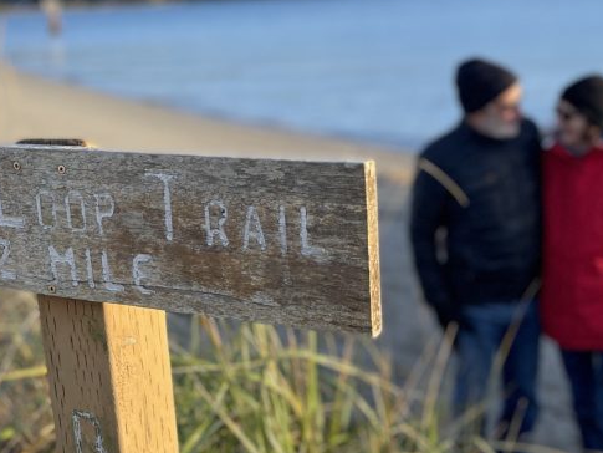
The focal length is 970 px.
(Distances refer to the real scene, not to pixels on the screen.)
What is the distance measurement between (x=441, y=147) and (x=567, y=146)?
0.48m

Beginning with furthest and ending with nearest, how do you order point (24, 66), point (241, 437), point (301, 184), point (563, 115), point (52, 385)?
point (24, 66) > point (563, 115) > point (241, 437) > point (52, 385) > point (301, 184)

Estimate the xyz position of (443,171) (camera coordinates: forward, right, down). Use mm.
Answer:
(3818, 560, -218)

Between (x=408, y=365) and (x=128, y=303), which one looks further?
(x=408, y=365)

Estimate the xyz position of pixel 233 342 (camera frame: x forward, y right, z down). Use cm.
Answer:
(327, -23, 39)

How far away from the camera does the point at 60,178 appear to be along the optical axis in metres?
1.57

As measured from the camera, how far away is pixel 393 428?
3.15m

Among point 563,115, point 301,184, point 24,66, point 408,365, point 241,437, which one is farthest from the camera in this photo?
point 24,66

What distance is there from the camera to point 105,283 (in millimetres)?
1542

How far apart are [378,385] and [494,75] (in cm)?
128

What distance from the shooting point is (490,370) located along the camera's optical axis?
13.3 ft

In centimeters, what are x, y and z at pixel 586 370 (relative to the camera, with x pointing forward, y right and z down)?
(387, 114, 57)

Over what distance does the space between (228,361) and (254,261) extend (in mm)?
1631

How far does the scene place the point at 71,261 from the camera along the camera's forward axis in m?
1.57

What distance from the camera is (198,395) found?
2.87m

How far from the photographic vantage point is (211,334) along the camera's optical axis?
2894 millimetres

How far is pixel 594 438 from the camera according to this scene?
3.89m

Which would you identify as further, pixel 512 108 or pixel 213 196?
pixel 512 108

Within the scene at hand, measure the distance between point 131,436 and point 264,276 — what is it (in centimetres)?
39

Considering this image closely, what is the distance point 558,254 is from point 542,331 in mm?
368

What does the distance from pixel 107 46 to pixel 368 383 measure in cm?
4586

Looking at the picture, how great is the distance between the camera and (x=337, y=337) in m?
5.14

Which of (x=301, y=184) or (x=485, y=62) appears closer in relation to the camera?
(x=301, y=184)
